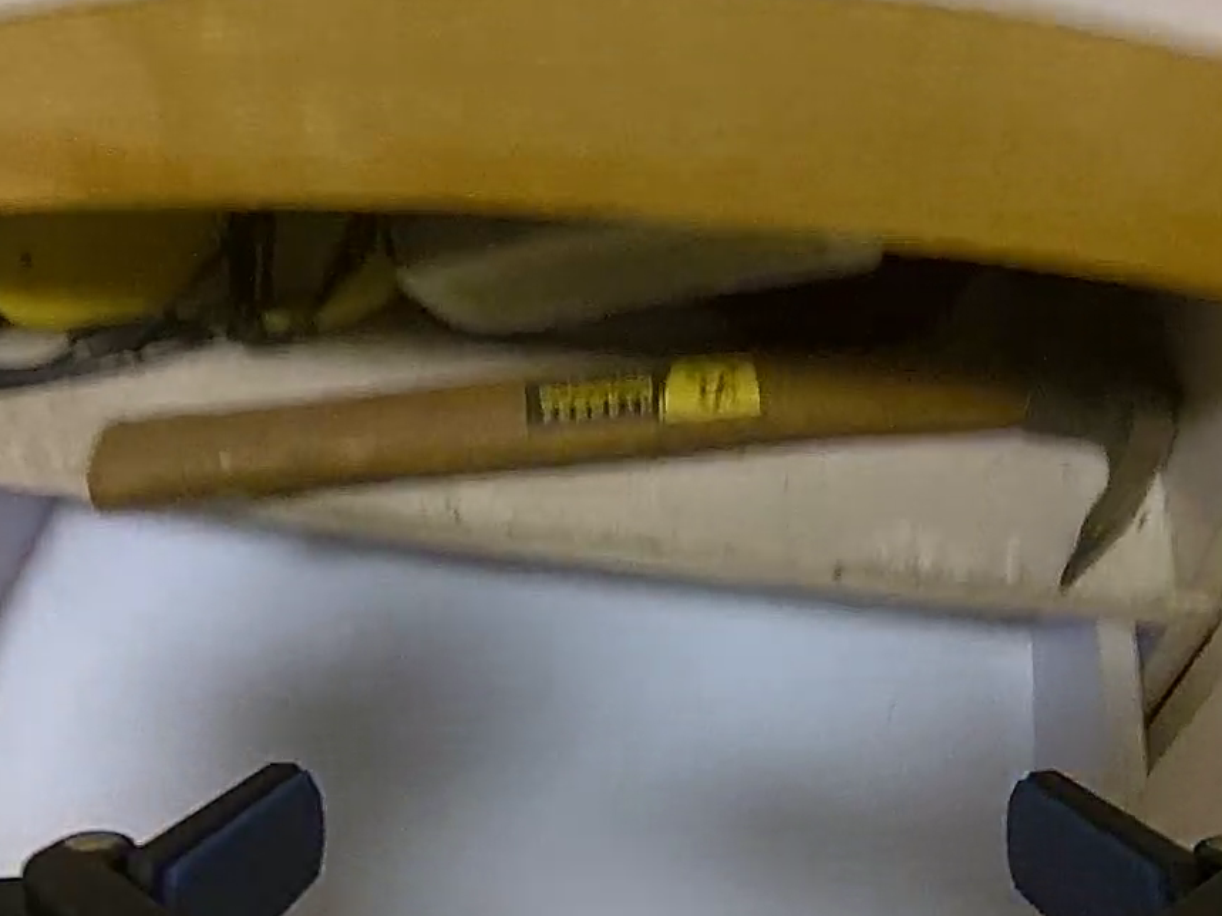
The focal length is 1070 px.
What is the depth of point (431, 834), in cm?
33.7
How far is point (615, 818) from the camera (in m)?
0.340
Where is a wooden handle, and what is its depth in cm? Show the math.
Pixel: (727, 401)
Edges: (551, 377), (559, 464)
Span in the image = √((559 − 551)² + (464 − 377)²) = 87 px
Physical span ≈ 2.5 cm
Depth = focal length × physical span ÷ span in the image = 1070 × 2.5 ÷ 87 = 30.7 cm
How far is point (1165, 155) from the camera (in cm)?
16.3
